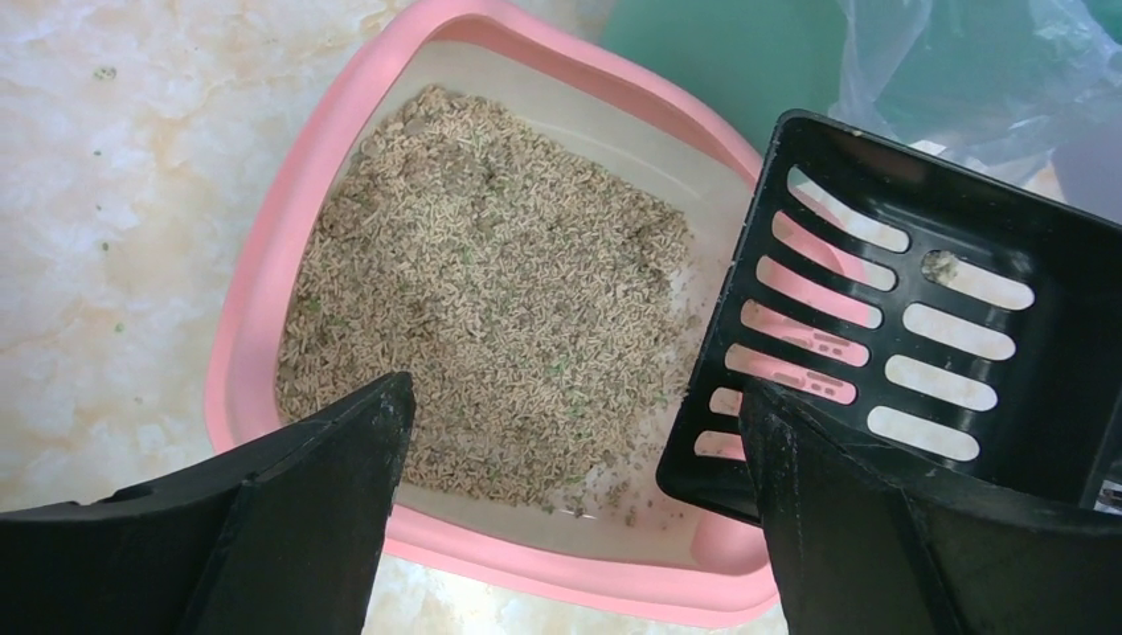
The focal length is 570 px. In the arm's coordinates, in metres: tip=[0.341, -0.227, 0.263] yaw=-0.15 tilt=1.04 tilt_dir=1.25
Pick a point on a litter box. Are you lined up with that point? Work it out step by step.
Litter box: at (679, 572)
Where the gripper would land, going straight down: (465, 396)
Gap right in the image ≈ 0.102 m
Gap up in the image ≈ -0.091 m
Image right, in the arm's axes = (cos(yaw), sin(yaw)) = (cos(-0.15), sin(-0.15)) = (0.989, -0.149)
Image up, in the arm's axes = (-sin(yaw), cos(yaw)) = (0.149, 0.989)
Move = gap right * image right + gap up * image up = 0.102 * (0.989, -0.149) + (-0.091) * (0.149, 0.989) = (0.087, -0.105) m
New position = tip + move = (0.341, -0.227) + (0.087, -0.105) = (0.428, -0.332) m
Length of the move = sqrt(0.087^2 + (-0.105)^2) = 0.136 m
Lined up (within 0.02 m)? 0.136 >= 0.02, so no
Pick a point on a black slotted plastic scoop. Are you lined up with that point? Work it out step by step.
Black slotted plastic scoop: at (1030, 439)
Where the gripper would land, going straight down: (465, 396)
Gap right in the image ≈ 0.125 m
Gap up in the image ≈ -0.012 m
Image right, in the arm's axes = (cos(yaw), sin(yaw)) = (cos(-0.15), sin(-0.15)) = (0.989, -0.149)
Image up, in the arm's axes = (-sin(yaw), cos(yaw)) = (0.149, 0.989)
Move = gap right * image right + gap up * image up = 0.125 * (0.989, -0.149) + (-0.012) * (0.149, 0.989) = (0.122, -0.030) m
New position = tip + move = (0.341, -0.227) + (0.122, -0.030) = (0.463, -0.257) m
Length of the move = sqrt(0.122^2 + (-0.030)^2) = 0.126 m
Lined up (within 0.02 m)? 0.126 >= 0.02, so no
